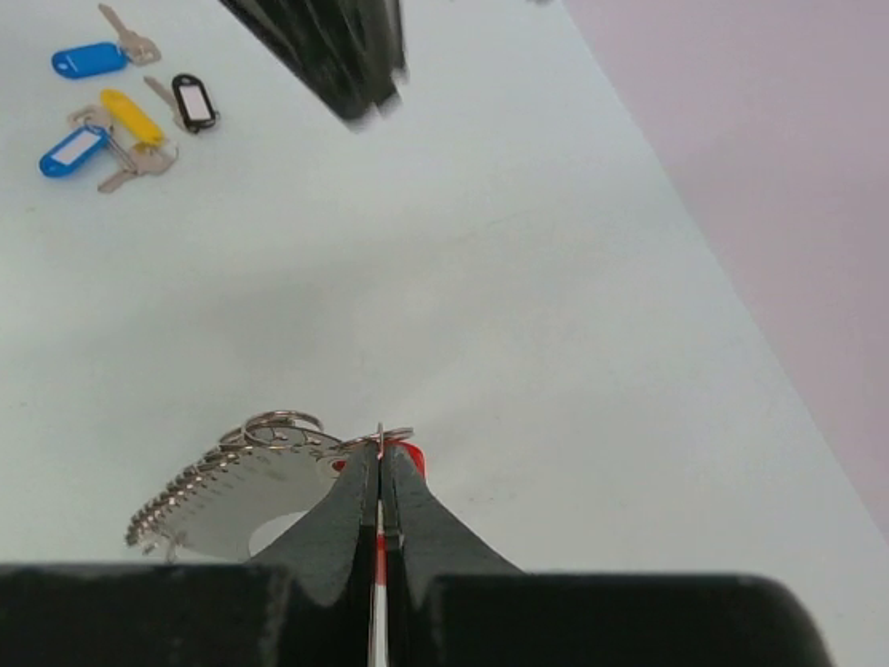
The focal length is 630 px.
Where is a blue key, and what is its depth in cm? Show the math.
Position in the image: (102, 56)
Opposite edges: (54, 67), (123, 54)
Span in the image = √((123 − 54)² + (67 − 54)²) = 70 px
Actual span ≈ 4.5 cm
Depth = focal length × actual span ÷ span in the image = 630 × 4.5 ÷ 70 = 40.5 cm
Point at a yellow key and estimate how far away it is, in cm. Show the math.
Position in the image: (117, 102)
Opposite edges: (104, 91), (160, 144)
Span in the image = √((160 − 104)² + (144 − 91)²) = 77 px
Actual span ≈ 4.8 cm
Depth = focal length × actual span ÷ span in the image = 630 × 4.8 ÷ 77 = 39.3 cm
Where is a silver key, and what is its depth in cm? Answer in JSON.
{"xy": [142, 51], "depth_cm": 42.8}
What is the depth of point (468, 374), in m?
0.447
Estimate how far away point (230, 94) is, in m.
0.450
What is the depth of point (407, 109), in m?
0.522
